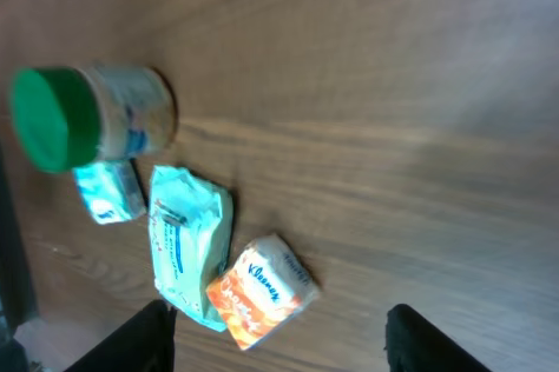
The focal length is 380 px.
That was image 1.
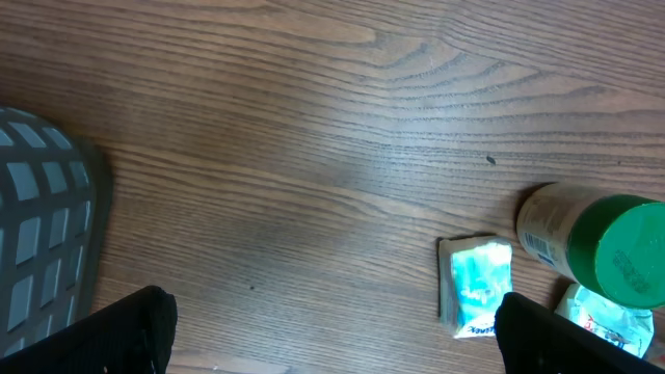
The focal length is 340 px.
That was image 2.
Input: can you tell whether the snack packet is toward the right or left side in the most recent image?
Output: right
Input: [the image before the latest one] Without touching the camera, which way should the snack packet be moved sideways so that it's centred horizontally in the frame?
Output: right
